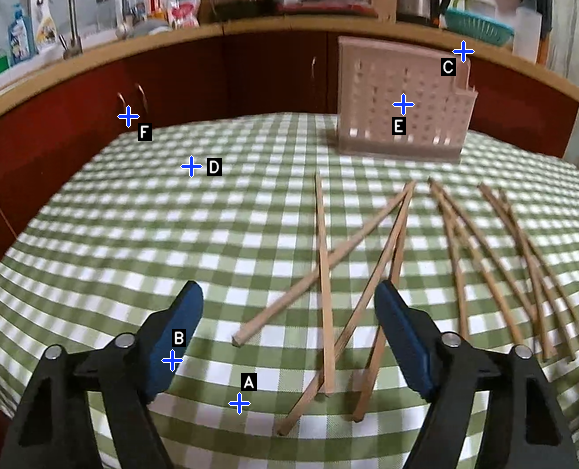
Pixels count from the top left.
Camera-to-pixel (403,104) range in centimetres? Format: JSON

{"answer_cm": 28.0}

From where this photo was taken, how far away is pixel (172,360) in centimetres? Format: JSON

{"answer_cm": 7.9}

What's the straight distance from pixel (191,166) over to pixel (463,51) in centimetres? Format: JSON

{"answer_cm": 64.9}

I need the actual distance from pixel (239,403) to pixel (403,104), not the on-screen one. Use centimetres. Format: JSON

{"answer_cm": 33.4}

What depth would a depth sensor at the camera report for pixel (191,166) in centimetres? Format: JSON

{"answer_cm": 32.7}

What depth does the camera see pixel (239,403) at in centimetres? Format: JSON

{"answer_cm": 13.4}

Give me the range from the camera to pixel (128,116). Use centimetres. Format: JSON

{"answer_cm": 52.4}

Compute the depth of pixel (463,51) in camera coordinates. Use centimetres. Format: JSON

{"answer_cm": 44.0}

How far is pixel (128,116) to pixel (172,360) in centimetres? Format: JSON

{"answer_cm": 64.5}

